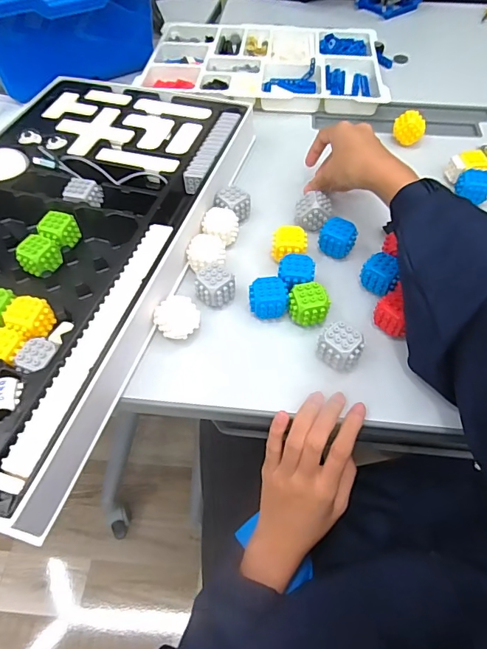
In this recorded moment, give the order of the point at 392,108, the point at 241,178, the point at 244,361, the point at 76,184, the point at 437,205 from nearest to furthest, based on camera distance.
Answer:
the point at 437,205, the point at 244,361, the point at 76,184, the point at 241,178, the point at 392,108

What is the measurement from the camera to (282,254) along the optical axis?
459 mm

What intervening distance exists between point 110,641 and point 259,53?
42.20 inches

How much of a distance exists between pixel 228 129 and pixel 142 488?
74.7 cm

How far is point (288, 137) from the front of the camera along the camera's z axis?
62.0cm

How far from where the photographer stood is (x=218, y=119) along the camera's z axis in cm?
56.5

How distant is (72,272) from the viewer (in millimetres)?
472

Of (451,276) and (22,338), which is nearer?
(451,276)

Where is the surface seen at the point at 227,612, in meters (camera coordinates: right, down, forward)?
(-0.013, 0.242, 0.363)

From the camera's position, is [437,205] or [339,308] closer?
[437,205]

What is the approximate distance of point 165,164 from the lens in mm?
510

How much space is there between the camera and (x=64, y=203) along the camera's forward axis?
1.565 feet

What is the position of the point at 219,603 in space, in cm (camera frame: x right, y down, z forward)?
(-2.1, 24.1, 37.2)

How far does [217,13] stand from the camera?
91.9 centimetres

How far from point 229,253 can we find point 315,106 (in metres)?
0.323

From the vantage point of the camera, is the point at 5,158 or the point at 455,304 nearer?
the point at 455,304

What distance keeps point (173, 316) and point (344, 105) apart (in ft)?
1.476

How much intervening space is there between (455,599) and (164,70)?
2.595 feet

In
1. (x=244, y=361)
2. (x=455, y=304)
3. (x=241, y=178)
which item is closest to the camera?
(x=455, y=304)

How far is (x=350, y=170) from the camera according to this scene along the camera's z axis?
43.4 cm

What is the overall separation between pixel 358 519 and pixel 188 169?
0.456 metres

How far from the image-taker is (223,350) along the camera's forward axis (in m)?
0.435

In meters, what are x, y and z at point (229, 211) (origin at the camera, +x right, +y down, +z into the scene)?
(-0.016, -0.129, 0.491)
